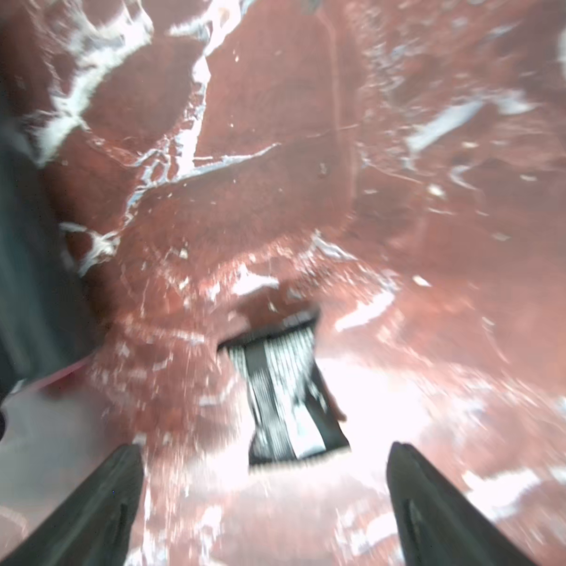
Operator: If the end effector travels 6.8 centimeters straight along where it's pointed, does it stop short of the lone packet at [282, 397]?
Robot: No
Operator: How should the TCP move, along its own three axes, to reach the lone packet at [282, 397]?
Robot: 0.8 centimeters to the right / 2.3 centimeters down / 4.6 centimeters forward
